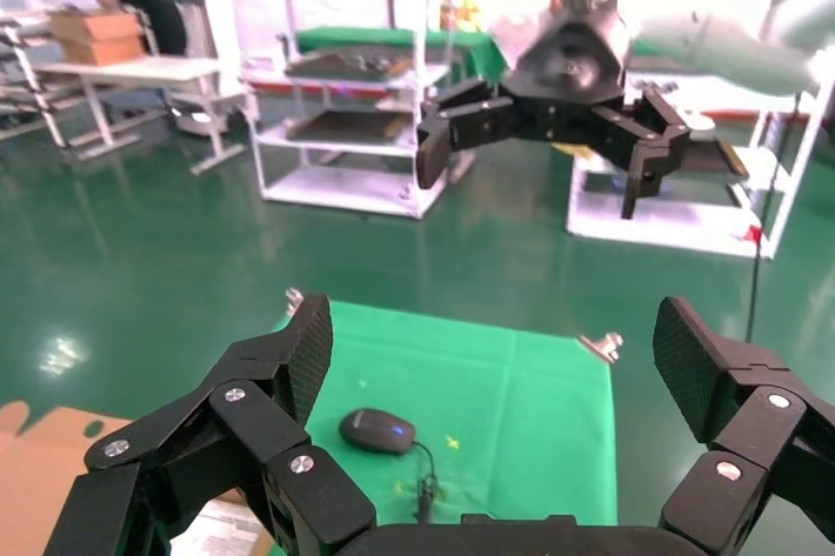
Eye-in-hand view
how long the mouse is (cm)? 9.7 centimetres
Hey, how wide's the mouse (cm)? 5.1 centimetres
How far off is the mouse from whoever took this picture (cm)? 64.6 centimetres
